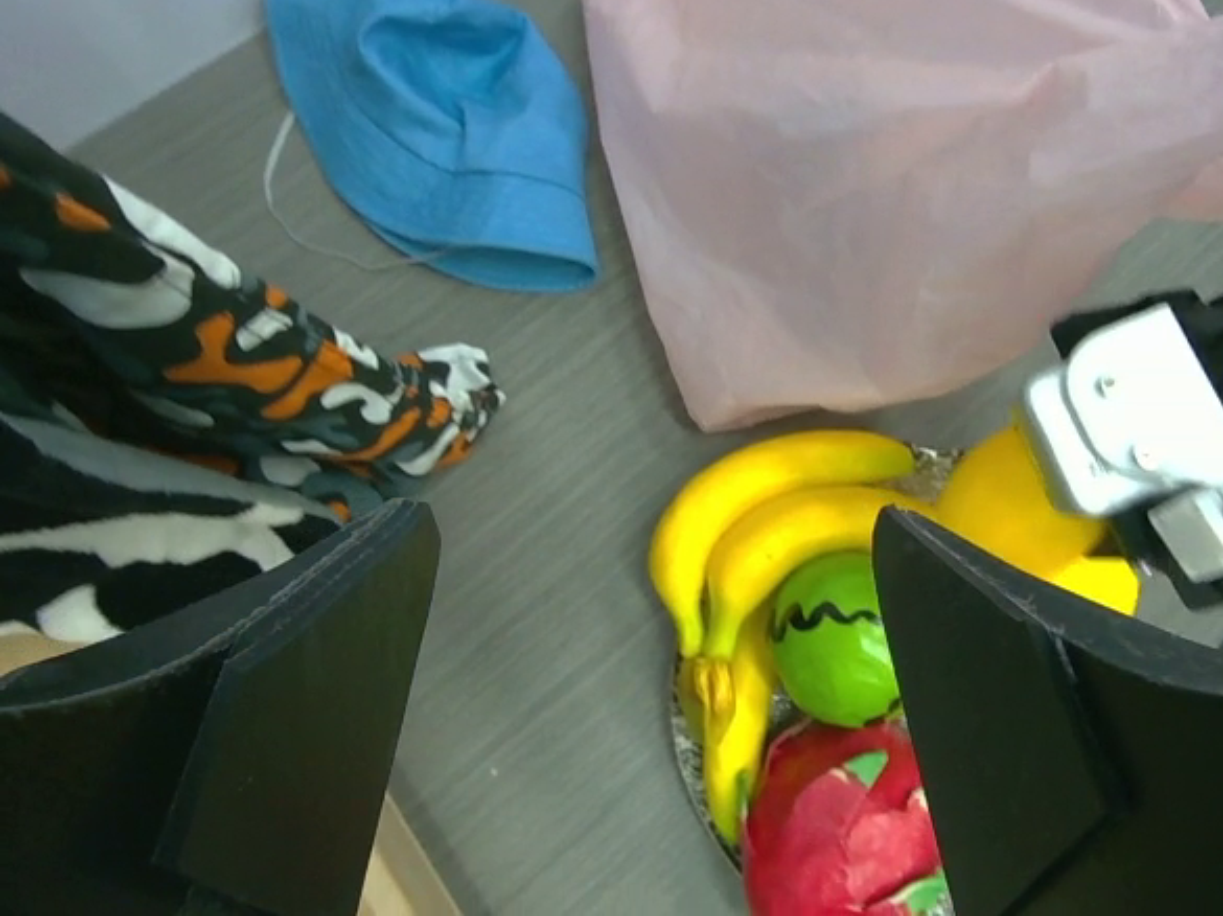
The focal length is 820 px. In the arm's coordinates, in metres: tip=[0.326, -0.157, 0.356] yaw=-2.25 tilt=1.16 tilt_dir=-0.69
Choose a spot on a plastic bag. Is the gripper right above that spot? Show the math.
Plastic bag: pixel (889, 130)
Going straight down, the gripper lands at: (648, 614)
Gap right in the image ≈ 0.097 m
Gap up in the image ≈ 0.179 m
Image right, in the arm's axes = (cos(yaw), sin(yaw)) = (cos(-2.25), sin(-2.25)) = (-0.628, -0.778)
Image up, in the arm's axes = (-sin(yaw), cos(yaw)) = (0.778, -0.628)
Move = gap right × image right + gap up × image up = 0.097 × (-0.628, -0.778) + 0.179 × (0.778, -0.628) = (0.078, -0.188) m
Goal = tip + move = (0.326, -0.157) + (0.078, -0.188) = (0.404, -0.345) m
Length of the move = √(0.078² + (-0.188)²) = 0.204 m
Lined up (within 0.02 m)? 0.204 ≥ 0.02, so no
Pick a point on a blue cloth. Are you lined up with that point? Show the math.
Blue cloth: pixel (440, 109)
Going straight down, the gripper lands at: (648, 614)
Gap right in the image ≈ -0.130 m
Gap up in the image ≈ 0.306 m
Image right, in the arm's axes = (cos(yaw), sin(yaw)) = (cos(-2.25), sin(-2.25)) = (-0.628, -0.778)
Image up, in the arm's axes = (-sin(yaw), cos(yaw)) = (0.778, -0.628)
Move = gap right × image right + gap up × image up = -0.130 × (-0.628, -0.778) + 0.306 × (0.778, -0.628) = (0.320, -0.091) m
Goal = tip + move = (0.326, -0.157) + (0.320, -0.091) = (0.646, -0.248) m
Length of the move = √(0.320² + (-0.091)²) = 0.333 m
Lined up (within 0.02 m)? 0.333 ≥ 0.02, so no
